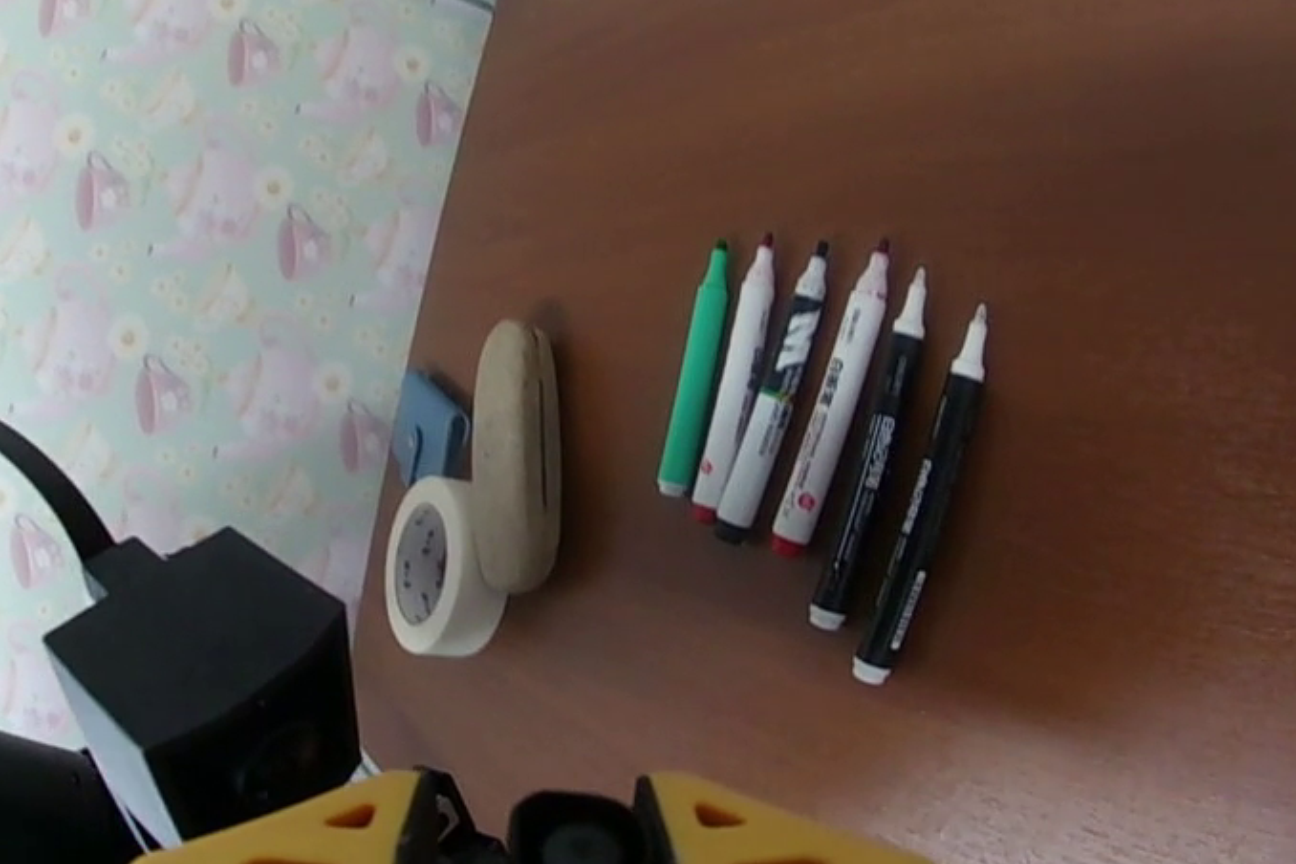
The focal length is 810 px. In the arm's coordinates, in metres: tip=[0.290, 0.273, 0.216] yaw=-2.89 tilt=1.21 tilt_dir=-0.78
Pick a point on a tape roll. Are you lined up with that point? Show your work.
Tape roll: pixel (442, 608)
Where the gripper would land if lowered vertically: (1082, 704)
Offset right in the picture ≈ -0.353 m
Offset up in the picture ≈ 0.096 m
Picture right, in the arm's axes = (cos(yaw), sin(yaw)) = (cos(-2.89), sin(-2.89)) = (-0.969, -0.249)
Picture up, in the arm's axes = (-sin(yaw), cos(yaw)) = (0.249, -0.969)
Move = offset right × picture right + offset up × picture up = -0.353 × (-0.969, -0.249) + 0.096 × (0.249, -0.969) = (0.366, -0.005) m
Goal = tip + move = (0.290, 0.273) + (0.366, -0.005) = (0.656, 0.268) m
Length of the move = √(0.366² + (-0.005)²) = 0.366 m
Lined up (within 0.02 m)? 0.366 ≥ 0.02, so no
